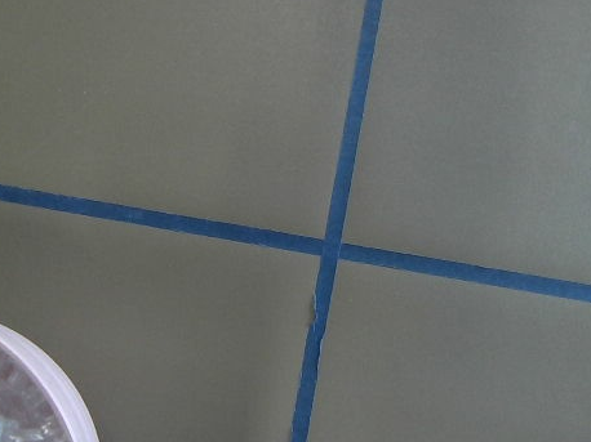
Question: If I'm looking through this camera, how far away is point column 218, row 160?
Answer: 14.3 in

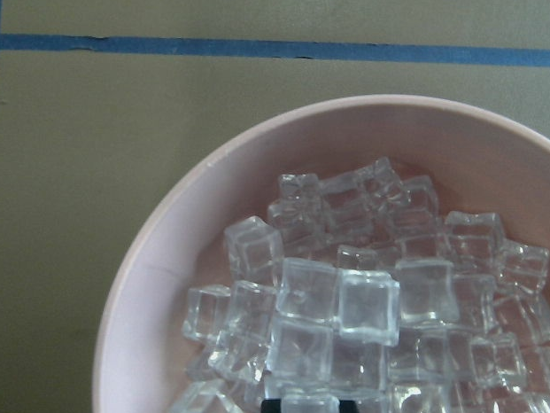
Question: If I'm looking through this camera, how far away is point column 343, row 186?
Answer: 7.5 in

